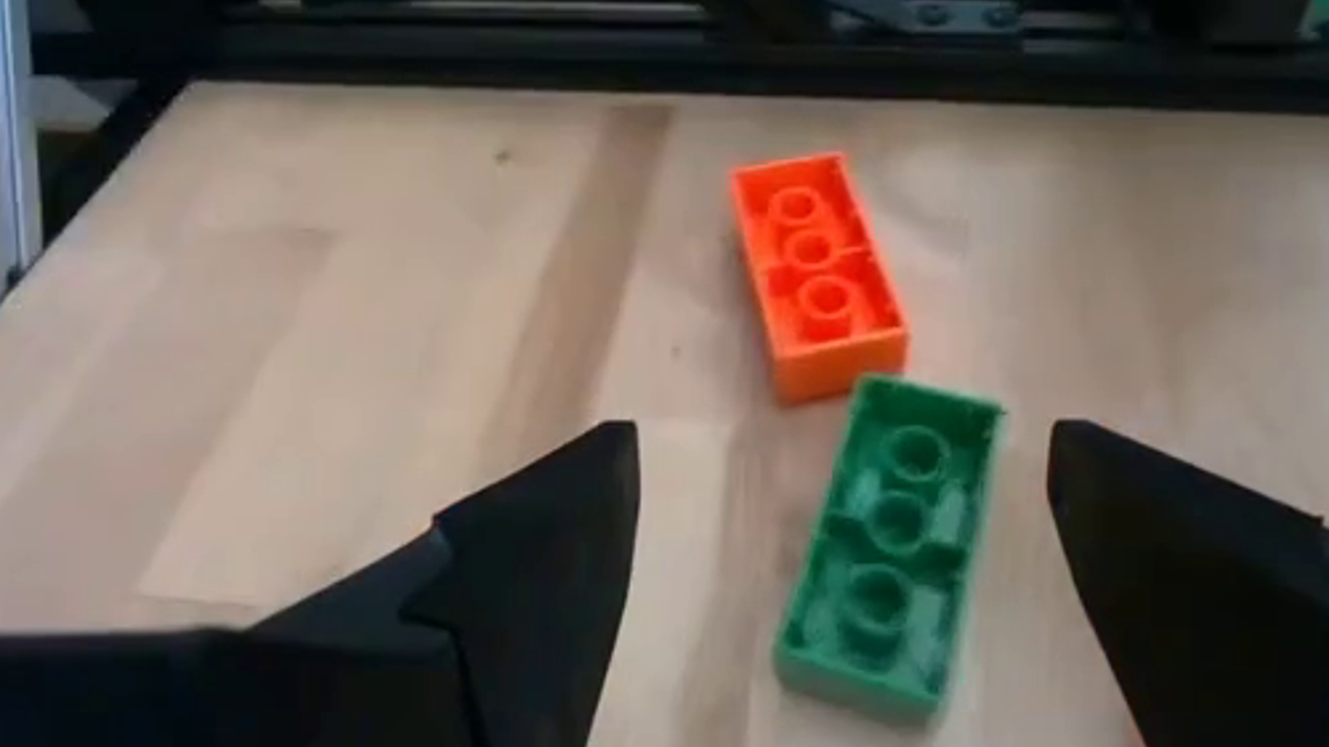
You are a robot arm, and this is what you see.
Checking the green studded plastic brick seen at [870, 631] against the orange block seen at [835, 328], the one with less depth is the green studded plastic brick.
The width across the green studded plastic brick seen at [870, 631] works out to 3.2 centimetres.
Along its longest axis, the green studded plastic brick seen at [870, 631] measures 6.6 centimetres.
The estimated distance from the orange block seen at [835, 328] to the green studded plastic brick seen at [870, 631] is 7.0 centimetres.
